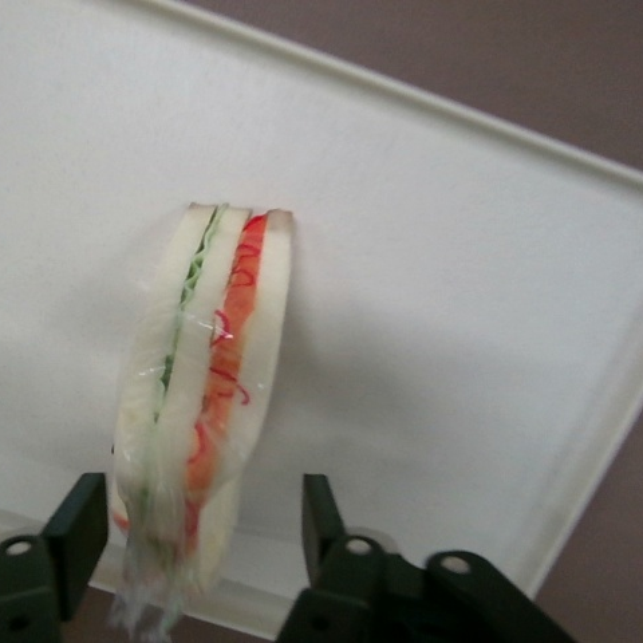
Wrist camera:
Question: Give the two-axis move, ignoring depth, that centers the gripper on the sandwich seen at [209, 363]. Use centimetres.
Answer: Correction is 0.0 cm to the right and 3.9 cm up.

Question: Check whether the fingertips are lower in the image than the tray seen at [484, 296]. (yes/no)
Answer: Yes.

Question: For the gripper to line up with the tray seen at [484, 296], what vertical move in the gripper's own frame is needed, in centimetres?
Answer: Nudge it 5.5 cm up.

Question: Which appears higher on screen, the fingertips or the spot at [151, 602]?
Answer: In the picture, the fingertips appear higher than the spot at [151, 602].

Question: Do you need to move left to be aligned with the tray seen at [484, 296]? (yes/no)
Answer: No

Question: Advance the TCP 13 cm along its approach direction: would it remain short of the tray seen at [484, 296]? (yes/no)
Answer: No

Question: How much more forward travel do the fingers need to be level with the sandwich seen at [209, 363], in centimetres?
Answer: About 1.3 cm along the axis.

